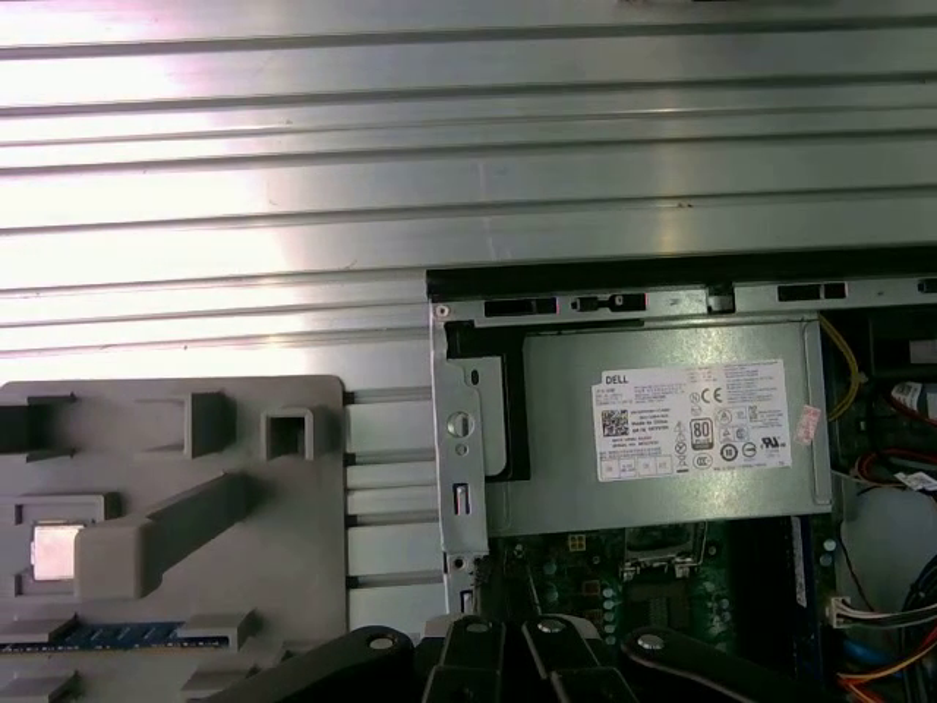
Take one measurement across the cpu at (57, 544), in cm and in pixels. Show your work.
Physical size: about 3.6 cm
Edge pixels: (57, 522), (57, 580)
Size in the image = 580 - 522 = 58 px
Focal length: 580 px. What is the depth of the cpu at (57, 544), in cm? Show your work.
Depth = focal length * physical size / size in the image = 580 * 3.6 / 58 = 36.0 cm
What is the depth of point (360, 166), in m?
0.385
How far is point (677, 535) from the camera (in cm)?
36.2
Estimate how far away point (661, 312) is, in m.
0.217
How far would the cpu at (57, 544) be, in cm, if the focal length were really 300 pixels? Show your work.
Depth = focal length * physical size / size in the image = 300 * 3.6 / 58 = 18.6 cm
